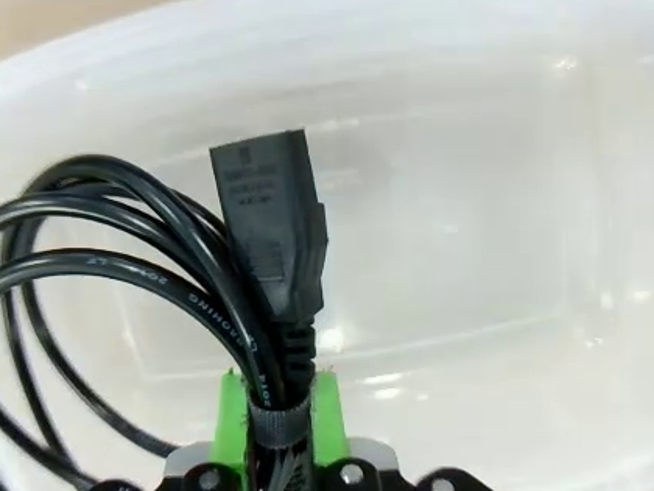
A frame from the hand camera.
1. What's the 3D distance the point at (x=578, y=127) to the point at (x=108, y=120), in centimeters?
about 23.9cm
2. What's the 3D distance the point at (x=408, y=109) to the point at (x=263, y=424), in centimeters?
about 18.8cm
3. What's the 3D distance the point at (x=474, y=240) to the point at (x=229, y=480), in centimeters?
about 21.7cm
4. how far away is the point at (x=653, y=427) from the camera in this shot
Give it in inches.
about 8.6in
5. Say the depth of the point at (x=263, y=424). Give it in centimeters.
about 13.1cm
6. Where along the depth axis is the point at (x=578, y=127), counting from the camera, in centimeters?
about 27.4cm
